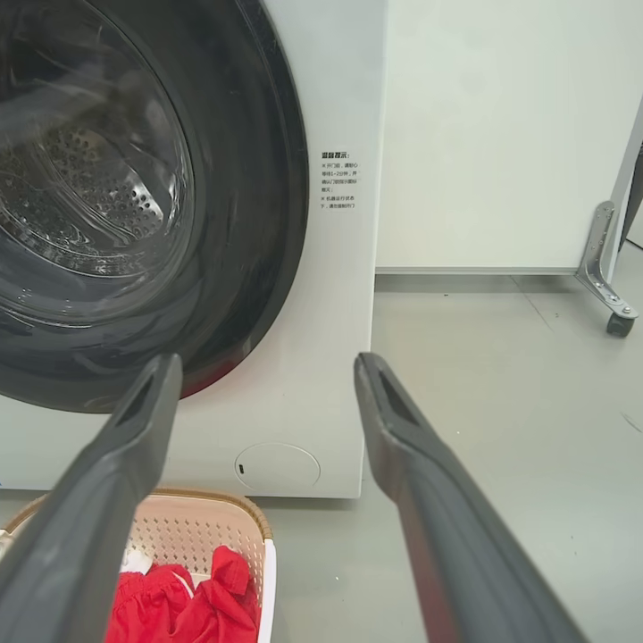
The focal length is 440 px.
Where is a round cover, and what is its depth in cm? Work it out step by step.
Position in the image: (276, 466)
Edges: (237, 469), (320, 469)
Apparent size = 320 - 237 = 83 px
Real size ≈ 10.5 cm
Depth = focal length * real size / apparent size = 440 * 10.5 / 83 = 55.7 cm
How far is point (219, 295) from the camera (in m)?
0.40
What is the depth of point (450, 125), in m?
0.89
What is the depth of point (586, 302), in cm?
106.3
